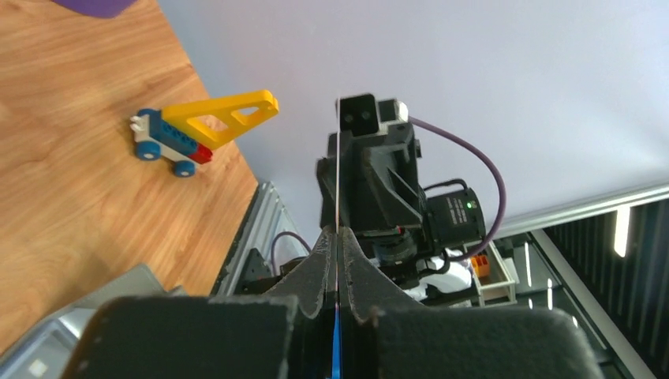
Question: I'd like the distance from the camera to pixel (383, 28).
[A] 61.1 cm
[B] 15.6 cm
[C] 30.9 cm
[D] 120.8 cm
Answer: A

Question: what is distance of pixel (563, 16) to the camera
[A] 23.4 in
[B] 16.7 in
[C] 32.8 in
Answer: A

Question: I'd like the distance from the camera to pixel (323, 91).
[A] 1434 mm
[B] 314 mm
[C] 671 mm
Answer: C

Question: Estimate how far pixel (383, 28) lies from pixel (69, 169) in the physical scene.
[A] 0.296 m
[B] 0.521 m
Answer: B

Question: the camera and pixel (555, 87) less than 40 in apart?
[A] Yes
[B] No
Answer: A

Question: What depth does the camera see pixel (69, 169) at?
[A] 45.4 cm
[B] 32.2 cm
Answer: B

